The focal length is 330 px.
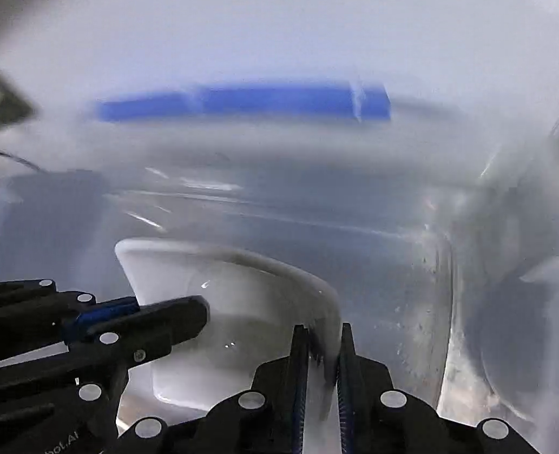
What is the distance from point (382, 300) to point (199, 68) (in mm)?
197

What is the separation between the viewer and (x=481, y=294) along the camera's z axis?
7.48 inches

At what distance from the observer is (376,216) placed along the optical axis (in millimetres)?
240

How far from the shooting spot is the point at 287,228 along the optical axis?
0.258m

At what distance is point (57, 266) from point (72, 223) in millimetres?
53

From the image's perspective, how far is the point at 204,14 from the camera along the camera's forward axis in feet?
0.501

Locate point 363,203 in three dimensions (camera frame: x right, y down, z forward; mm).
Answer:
(63, -18, 245)

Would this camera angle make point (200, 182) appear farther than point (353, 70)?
Yes

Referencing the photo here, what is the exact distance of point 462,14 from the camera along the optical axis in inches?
4.37

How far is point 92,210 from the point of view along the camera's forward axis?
327mm

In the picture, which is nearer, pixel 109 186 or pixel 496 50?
pixel 496 50

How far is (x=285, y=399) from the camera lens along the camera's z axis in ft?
0.268

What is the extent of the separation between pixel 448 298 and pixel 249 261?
5.60 inches

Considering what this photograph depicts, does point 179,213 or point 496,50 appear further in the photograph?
point 179,213

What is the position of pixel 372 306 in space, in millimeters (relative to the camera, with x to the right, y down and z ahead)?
(63, 55, 218)

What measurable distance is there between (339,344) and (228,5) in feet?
0.553

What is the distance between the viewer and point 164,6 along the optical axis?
15.0 centimetres

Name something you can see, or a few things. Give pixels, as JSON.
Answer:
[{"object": "clear bin", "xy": [373, 222]}]
